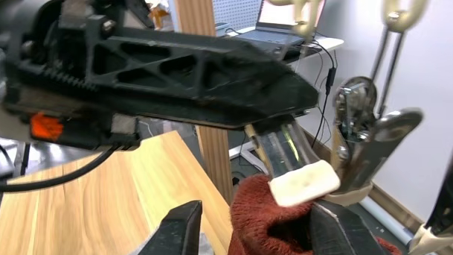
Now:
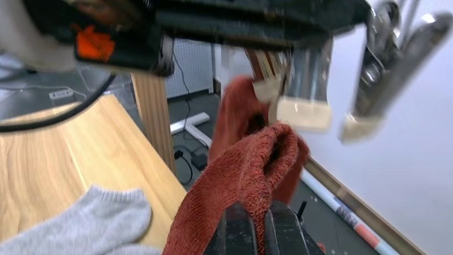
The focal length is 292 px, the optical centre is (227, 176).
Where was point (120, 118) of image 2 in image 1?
[183, 155]
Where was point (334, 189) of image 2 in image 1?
[402, 218]
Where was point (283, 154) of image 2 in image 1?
moved
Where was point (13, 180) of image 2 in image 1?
[87, 217]
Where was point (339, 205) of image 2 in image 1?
[409, 237]
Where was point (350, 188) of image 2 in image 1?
[423, 218]
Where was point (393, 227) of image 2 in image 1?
out of view
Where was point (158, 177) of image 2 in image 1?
[220, 218]
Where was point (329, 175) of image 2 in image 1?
[397, 204]
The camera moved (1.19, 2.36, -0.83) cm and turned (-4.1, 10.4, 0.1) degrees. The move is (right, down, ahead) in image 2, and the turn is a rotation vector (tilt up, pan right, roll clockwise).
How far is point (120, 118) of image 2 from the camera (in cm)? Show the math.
Same point in image 1: (183, 155)
Lens distortion: small
Corrected for the turn = (183, 155) rotated by (4.1, -10.4, -0.1) degrees = (126, 132)
Parallax in y = 132 − 118 = 14 px
Pixels from centre = 132 − 176 = -44 px
Depth = (focal length × move down − pixels from centre × move ahead) / parallax = (292 × 2.36 − (-44) × (-0.83)) / 14 = (689.12 − 36.52) / 14 = 652.6 / 14 = 46.6 cm
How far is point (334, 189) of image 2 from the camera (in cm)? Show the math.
Same point in image 1: (402, 218)
Lens distortion: small
Corrected for the turn = (402, 218) rotated by (4.1, -10.4, -0.1) degrees = (335, 194)
Parallax in y = 194 − 189 = 5 px, too small to triangulate
Depth ≈ 120.1 cm
